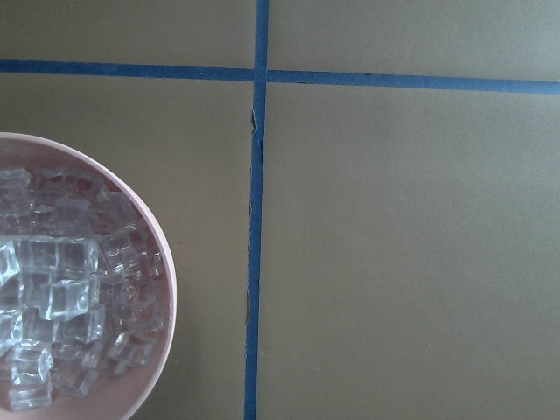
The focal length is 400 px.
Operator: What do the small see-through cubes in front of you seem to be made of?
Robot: They seem to be made of ice or a clear material such as plastic or acrylic.
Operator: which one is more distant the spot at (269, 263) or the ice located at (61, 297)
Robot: the spot at (269, 263)
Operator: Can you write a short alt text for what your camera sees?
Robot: A pink bowl of clear cubes sits on a brownish surface crossed by blue lines.
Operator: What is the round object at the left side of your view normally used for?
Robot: It is a bowl-like container, normally used for holding things.
